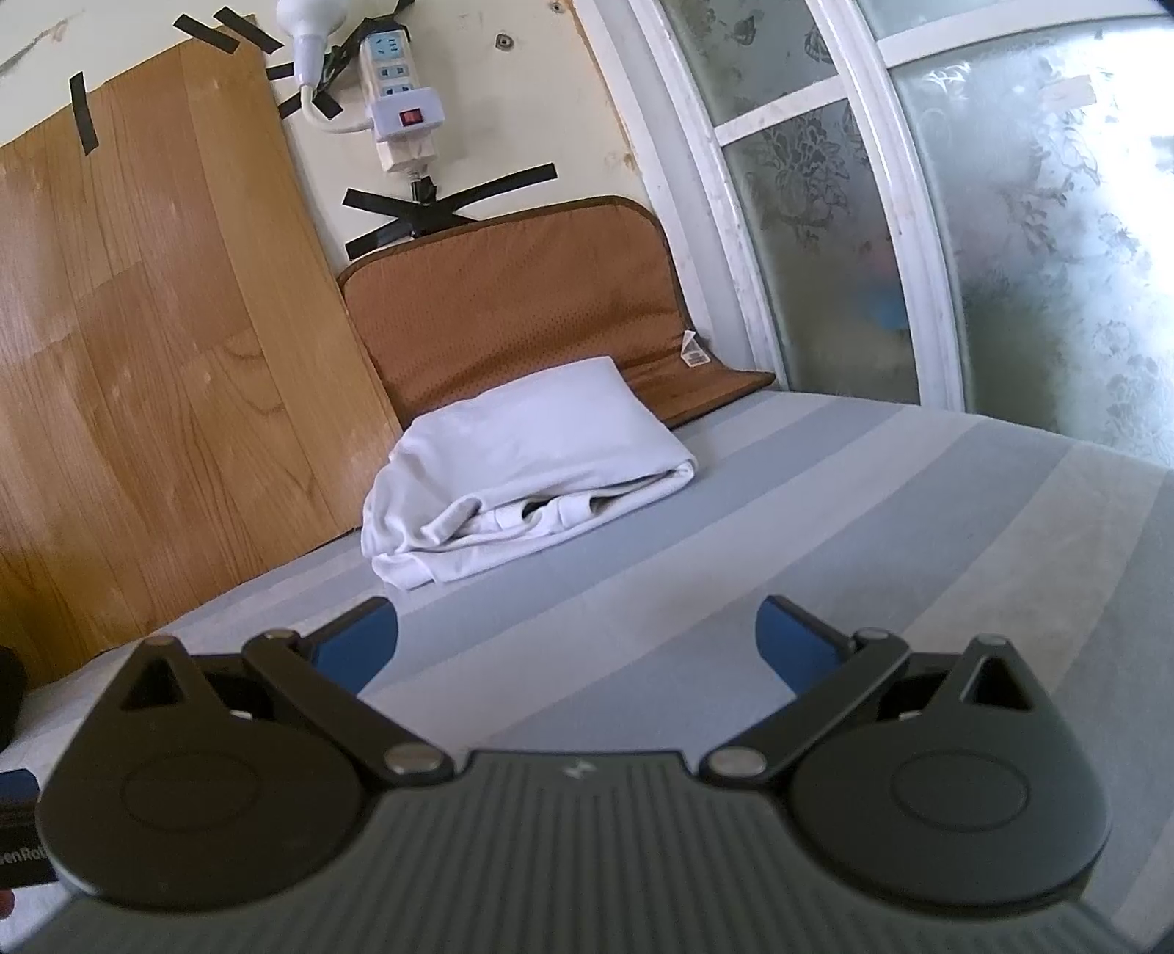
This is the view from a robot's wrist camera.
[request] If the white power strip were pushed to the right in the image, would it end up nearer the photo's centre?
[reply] Yes
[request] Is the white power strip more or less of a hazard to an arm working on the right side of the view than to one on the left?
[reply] Less
